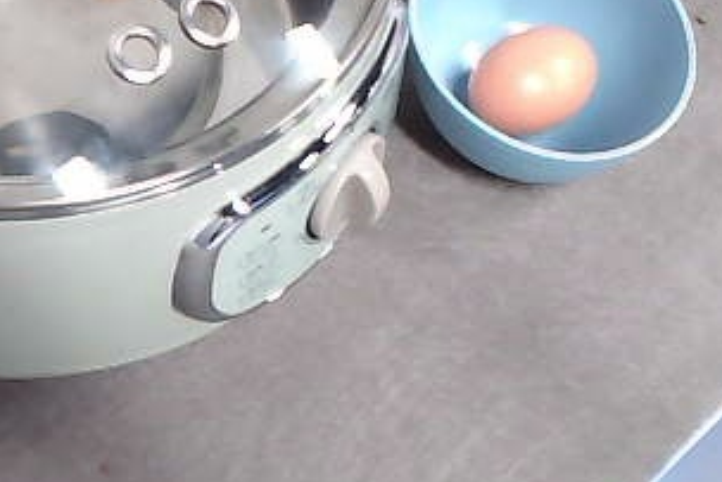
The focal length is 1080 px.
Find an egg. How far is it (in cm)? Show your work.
Position in the image: (535, 77)
Edge pixels: (514, 37), (552, 126)
Size in the image = √((552 − 514)² + (126 − 37)²) = 97 px
Physical size ≈ 3.9 cm
Distance from the camera = focal length × physical size ÷ size in the image = 1080 × 3.9 ÷ 97 = 43.4 cm
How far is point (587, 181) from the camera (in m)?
0.471
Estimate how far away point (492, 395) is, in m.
0.424
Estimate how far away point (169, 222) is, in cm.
30.0
